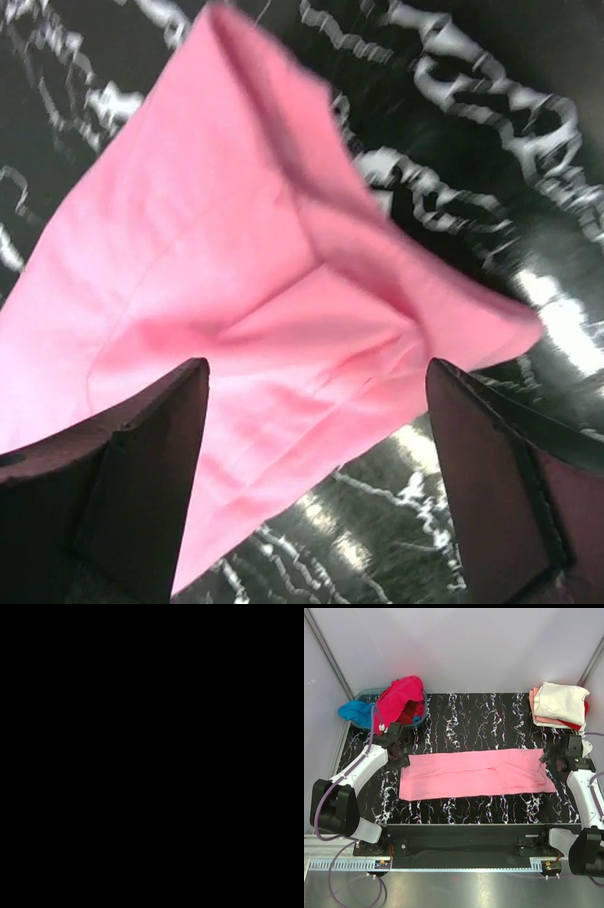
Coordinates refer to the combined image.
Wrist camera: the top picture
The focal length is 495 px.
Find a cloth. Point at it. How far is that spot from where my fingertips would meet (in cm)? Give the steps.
Where the fingertips would meet: at (316, 371), depth ≈ 14.9 cm
Cloth: at (281, 316), depth ≈ 24.2 cm
Forward = object depth − fingertip depth = 24.2 − 14.9 = 9.3 cm
Right of the fingertips ≈ -1.8 cm
Down from the fingertips ≈ -1.5 cm
Total distance = √(forward² + right² + down²) = √(9.3² + (-1.8)² + (-1.5)²) = 9.6 cm
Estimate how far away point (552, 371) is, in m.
0.237
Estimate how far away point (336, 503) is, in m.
0.292
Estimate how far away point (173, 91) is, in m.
0.236
